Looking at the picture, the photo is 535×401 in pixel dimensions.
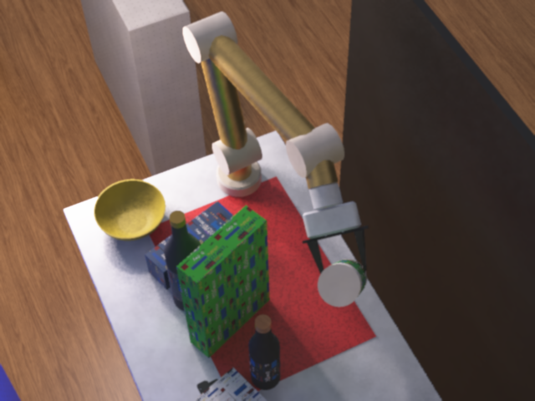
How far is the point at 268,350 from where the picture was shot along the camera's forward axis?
181.7 centimetres

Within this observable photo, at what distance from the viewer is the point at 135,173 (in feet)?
11.188

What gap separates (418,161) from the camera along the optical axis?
2.096 meters

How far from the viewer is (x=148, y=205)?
2.199 metres

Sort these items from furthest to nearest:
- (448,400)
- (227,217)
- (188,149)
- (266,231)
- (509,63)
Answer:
(509,63) > (188,149) > (448,400) > (227,217) > (266,231)

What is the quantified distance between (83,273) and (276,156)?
113.6 centimetres

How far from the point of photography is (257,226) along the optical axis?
5.934ft

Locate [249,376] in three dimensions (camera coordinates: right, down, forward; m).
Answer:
(-0.036, 0.357, 1.959)

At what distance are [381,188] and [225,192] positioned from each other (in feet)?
1.329

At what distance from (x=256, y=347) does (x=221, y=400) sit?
0.547ft

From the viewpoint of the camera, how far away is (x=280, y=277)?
82.39 inches

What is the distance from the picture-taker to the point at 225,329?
1.963m

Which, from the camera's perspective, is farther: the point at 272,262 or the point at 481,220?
the point at 272,262

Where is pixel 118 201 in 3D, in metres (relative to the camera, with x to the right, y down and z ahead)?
(-0.340, 0.003, 2.200)

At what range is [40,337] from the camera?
9.971 ft

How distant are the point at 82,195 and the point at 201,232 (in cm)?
137.6

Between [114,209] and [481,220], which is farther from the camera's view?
[114,209]
